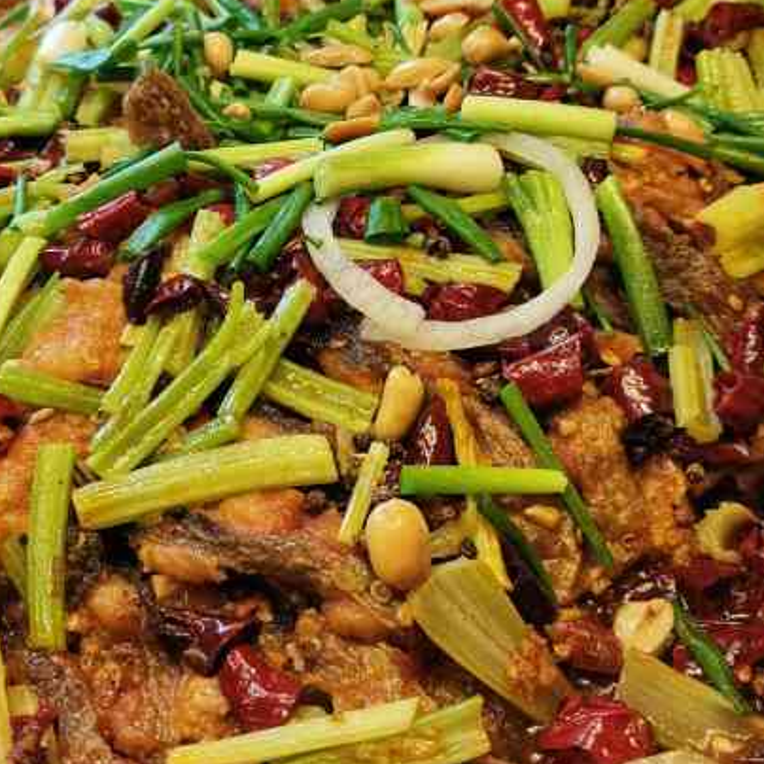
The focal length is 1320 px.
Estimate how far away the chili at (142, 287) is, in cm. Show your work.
Opposite edges: (154, 249), (135, 325)
Actual size ≈ 1.7 cm
Size in pixels = √((154 - 135)² + (325 - 249)²) = 78 px
Distance from the camera = focal length × actual size / size in pixels = 1320 × 1.7 / 78 = 28.8 cm
